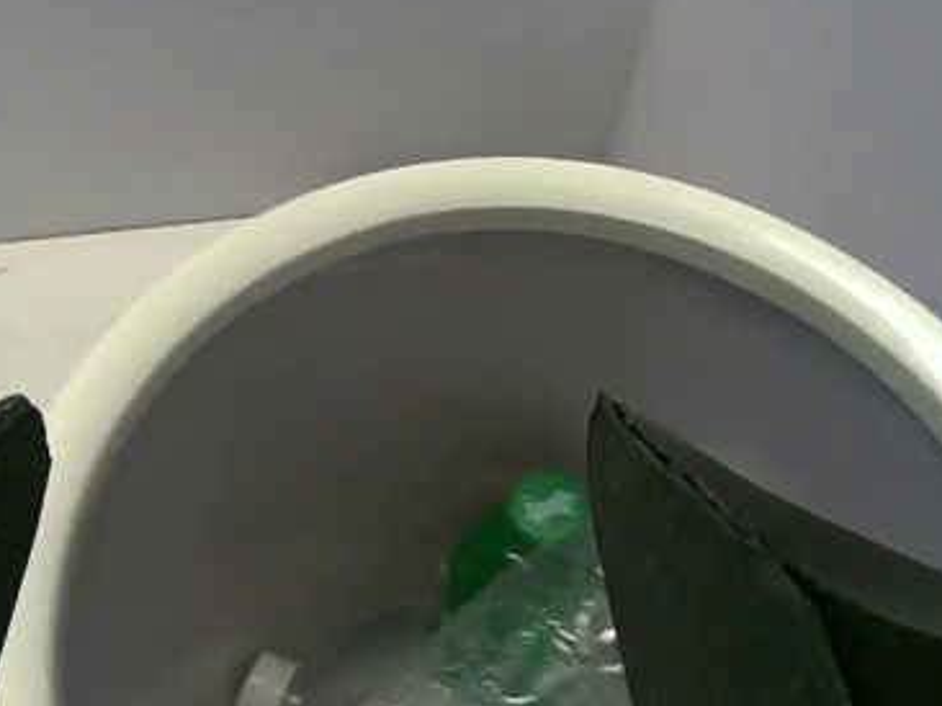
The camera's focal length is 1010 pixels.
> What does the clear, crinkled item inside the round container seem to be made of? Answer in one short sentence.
It seems to be made of transparent plastic.
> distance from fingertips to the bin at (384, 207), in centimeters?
14.2
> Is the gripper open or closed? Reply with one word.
Open
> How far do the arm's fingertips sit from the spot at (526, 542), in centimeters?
21.0
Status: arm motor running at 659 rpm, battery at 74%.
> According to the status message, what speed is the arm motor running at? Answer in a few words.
659 rpm
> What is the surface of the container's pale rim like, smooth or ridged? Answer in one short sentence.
The rim has a smooth surface.
